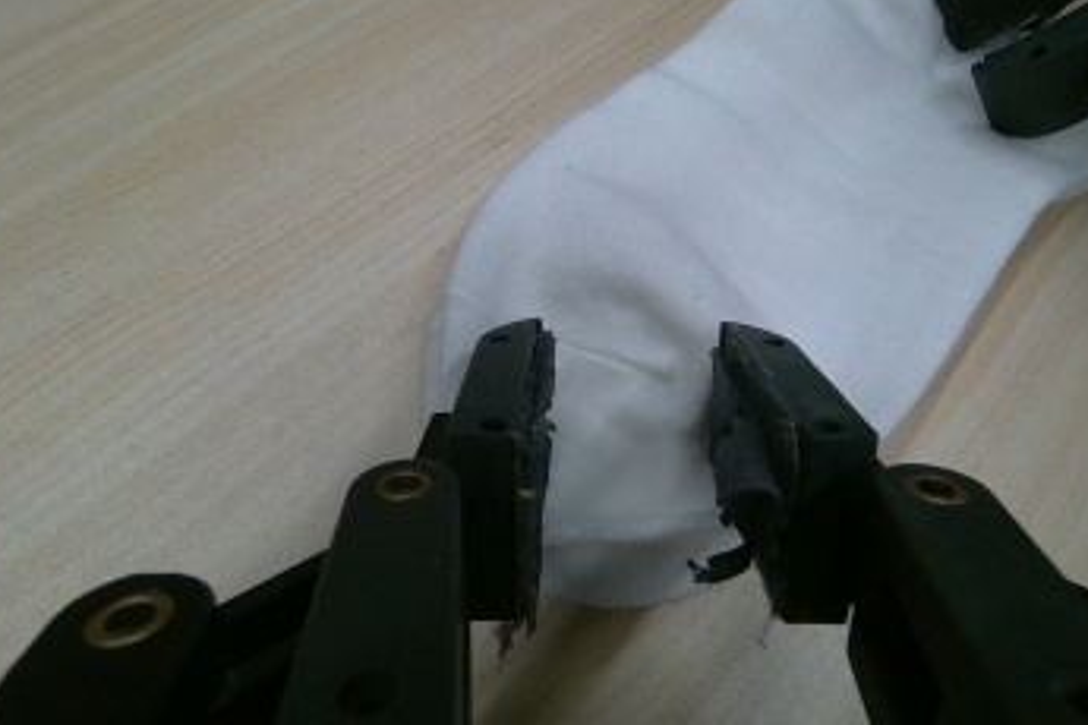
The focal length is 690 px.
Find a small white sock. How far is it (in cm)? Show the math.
Location: (789, 193)
Edge pixels: (645, 73), (911, 406)
Span in the image = sqrt((911 - 645)**2 + (406 - 73)**2) = 426 px
Real span ~ 8.6 cm
Distance from the camera = focal length * real span / span in the image = 690 * 8.6 / 426 = 13.9 cm
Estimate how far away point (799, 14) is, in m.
0.164
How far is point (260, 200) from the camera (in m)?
0.129
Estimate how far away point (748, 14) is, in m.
0.163
